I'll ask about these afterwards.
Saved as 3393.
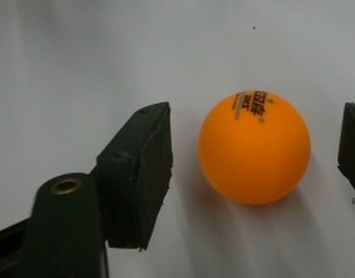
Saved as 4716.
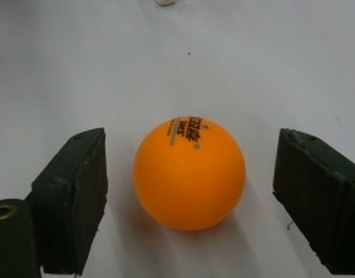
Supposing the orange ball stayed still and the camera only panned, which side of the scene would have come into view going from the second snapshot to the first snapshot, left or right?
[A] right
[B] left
B
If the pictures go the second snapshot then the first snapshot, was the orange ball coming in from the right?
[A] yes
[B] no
B
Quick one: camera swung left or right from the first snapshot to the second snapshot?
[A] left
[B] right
B
